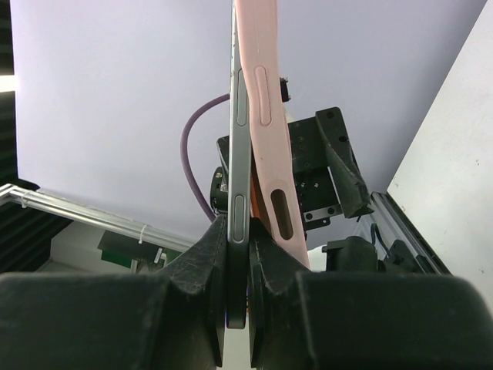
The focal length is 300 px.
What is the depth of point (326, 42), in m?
0.62
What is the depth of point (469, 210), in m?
0.43
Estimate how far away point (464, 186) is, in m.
0.45
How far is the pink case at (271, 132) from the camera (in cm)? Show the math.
Actual span ≈ 1.3 cm
Opposite edges: (251, 135), (288, 131)
Span in the image = √((288 − 251)² + (135 − 131)²) = 37 px
Depth = focal length × actual span ÷ span in the image = 300 × 1.3 ÷ 37 = 10.5 cm
